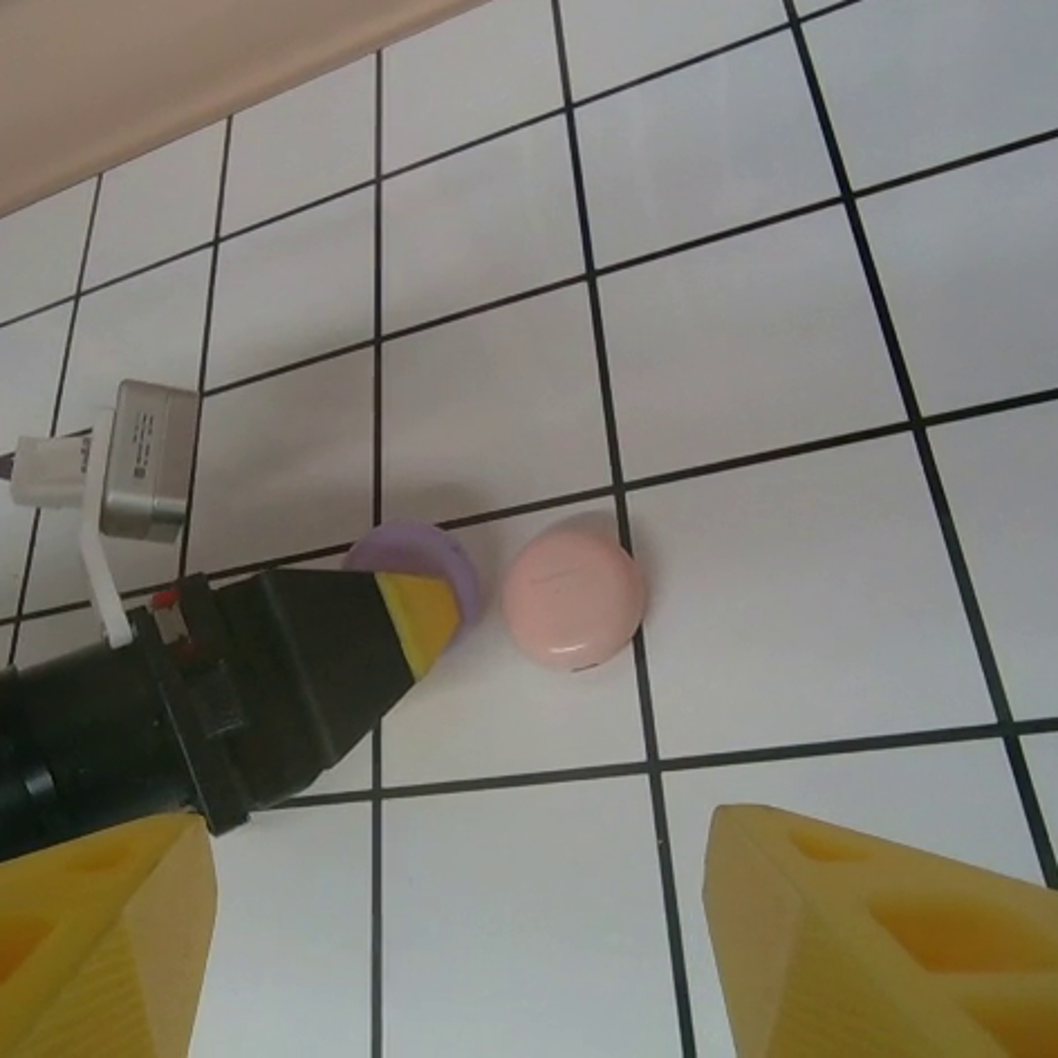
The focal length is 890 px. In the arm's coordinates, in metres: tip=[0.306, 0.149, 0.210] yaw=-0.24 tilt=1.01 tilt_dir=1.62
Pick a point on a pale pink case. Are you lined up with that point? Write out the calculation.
Pale pink case: pixel (574, 592)
Spot straight below the gripper: (745, 936)
Gap right in the picture ~ -0.035 m
Gap up in the picture ~ 0.105 m
Picture right, in the arm's axes = (cos(yaw), sin(yaw)) = (cos(-0.24), sin(-0.24)) = (0.971, -0.238)
Picture up, in the arm's axes = (-sin(yaw), cos(yaw)) = (0.238, 0.971)
Move = gap right * picture right + gap up * picture up = -0.035 * (0.971, -0.238) + 0.105 * (0.238, 0.971) = (-0.009, 0.110) m
New position = tip + move = (0.306, 0.149) + (-0.009, 0.110) = (0.297, 0.259) m
Distance to move = sqrt((-0.009)**2 + 0.110**2) = 0.110 m
Lined up (within 0.02 m)? 0.110 >= 0.02, so no
